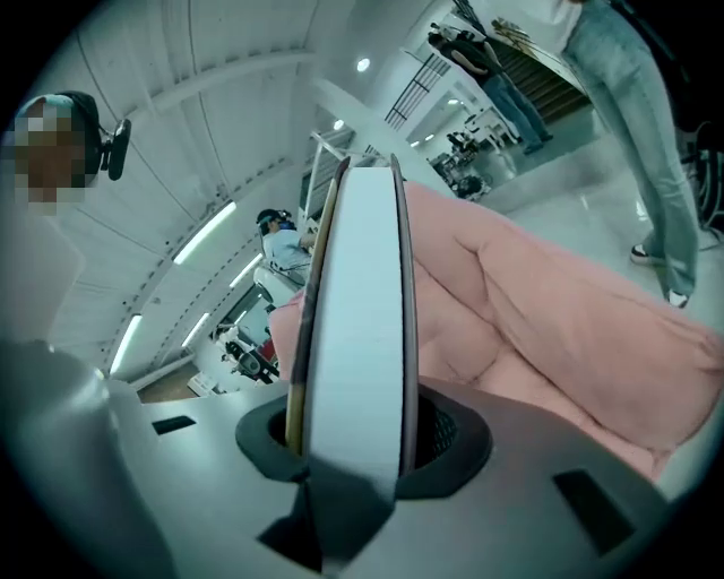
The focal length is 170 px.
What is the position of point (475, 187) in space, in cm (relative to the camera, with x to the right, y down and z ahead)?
(118.9, -107.8, 145.9)

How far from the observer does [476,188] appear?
4.720ft

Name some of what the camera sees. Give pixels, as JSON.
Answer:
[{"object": "book", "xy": [355, 283]}]

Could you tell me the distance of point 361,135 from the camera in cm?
148.5

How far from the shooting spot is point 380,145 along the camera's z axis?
150.0 centimetres

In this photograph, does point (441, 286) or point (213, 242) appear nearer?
point (441, 286)

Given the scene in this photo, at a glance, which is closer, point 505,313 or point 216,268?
point 505,313

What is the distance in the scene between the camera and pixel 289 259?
3.567 ft

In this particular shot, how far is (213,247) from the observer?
262.5 cm

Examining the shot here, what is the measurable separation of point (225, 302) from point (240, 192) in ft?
12.506

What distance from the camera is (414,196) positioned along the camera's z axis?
38.0 centimetres

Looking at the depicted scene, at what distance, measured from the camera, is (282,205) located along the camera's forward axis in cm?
377.6

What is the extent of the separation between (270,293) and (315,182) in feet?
5.822

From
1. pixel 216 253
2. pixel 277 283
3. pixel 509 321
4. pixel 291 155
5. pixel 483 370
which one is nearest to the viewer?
pixel 509 321

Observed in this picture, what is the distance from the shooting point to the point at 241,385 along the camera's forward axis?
4292 millimetres

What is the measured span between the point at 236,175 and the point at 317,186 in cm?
125.5

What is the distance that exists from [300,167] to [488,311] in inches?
143.58

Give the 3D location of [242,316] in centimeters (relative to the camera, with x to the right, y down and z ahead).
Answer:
(-380.4, 85.7, 472.5)
